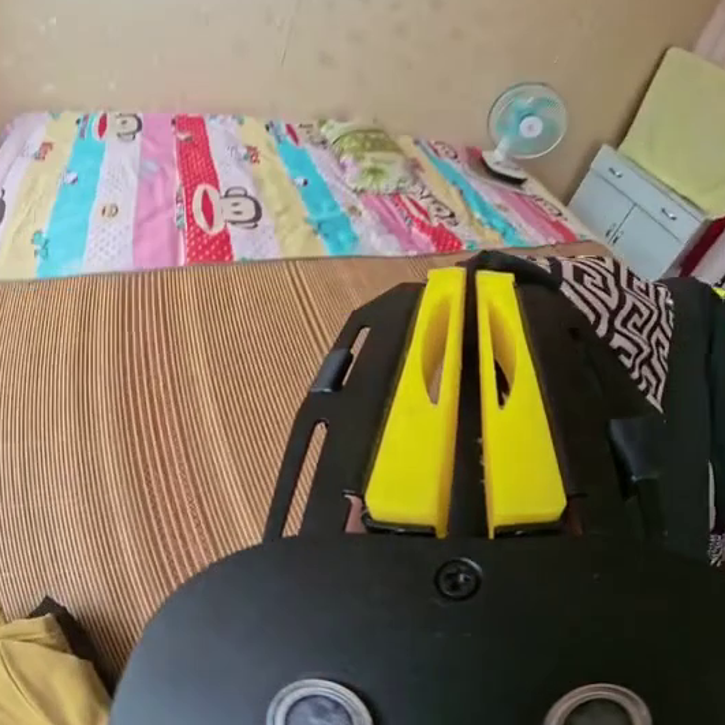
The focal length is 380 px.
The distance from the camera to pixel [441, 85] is 1543 millimetres.
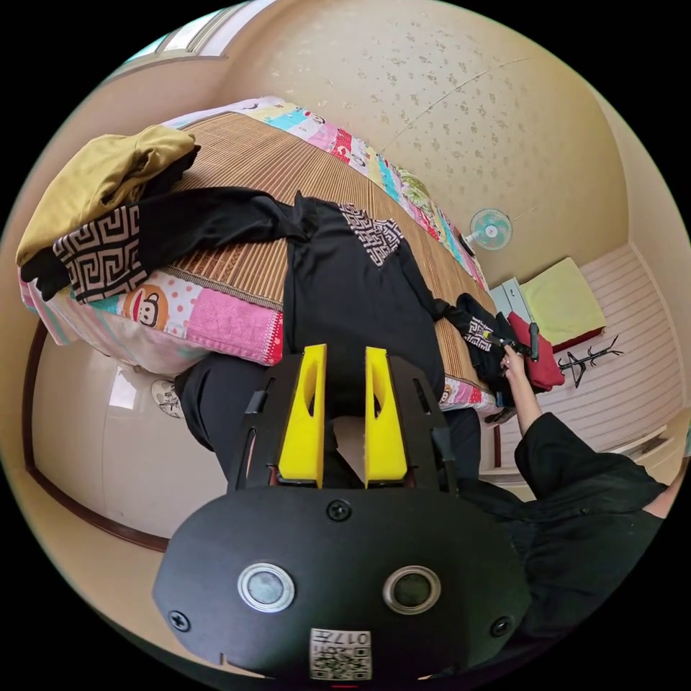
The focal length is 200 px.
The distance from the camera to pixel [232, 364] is 302 millimetres.
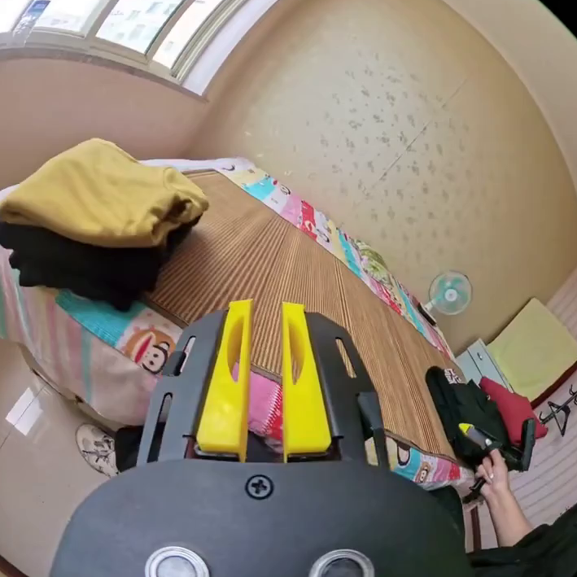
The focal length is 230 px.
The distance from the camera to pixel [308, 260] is 948 millimetres.
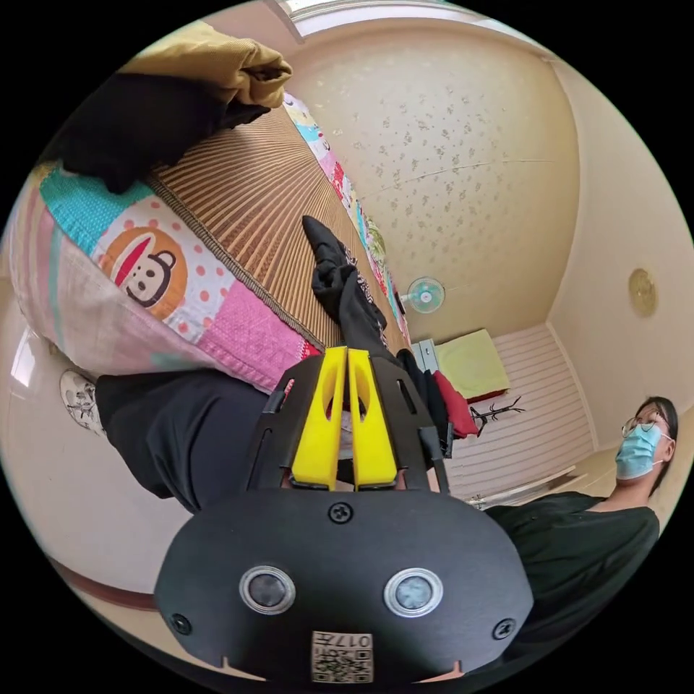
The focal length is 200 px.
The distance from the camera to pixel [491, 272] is 2192 millimetres.
